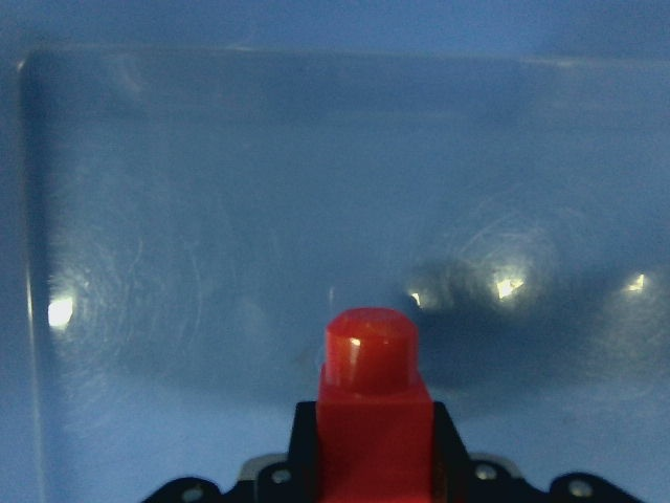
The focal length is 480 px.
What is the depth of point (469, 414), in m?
0.183
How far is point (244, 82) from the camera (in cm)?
16.7
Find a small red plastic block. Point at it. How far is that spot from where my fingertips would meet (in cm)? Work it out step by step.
Where the fingertips would meet: pixel (375, 427), depth: about 16.0 cm
Small red plastic block: pixel (373, 403), depth: about 13.3 cm
Ahead = object depth - fingertip depth = 13.3 - 16.0 = -2.7 cm
Right of the fingertips: about -0.3 cm
Down from the fingertips: about -1.6 cm
Total distance = sqrt(ahead^2 + right^2 + down^2) = sqrt((-2.7)^2 + (-0.3)^2 + (-1.6)^2) = 3.2 cm
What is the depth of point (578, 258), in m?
0.175
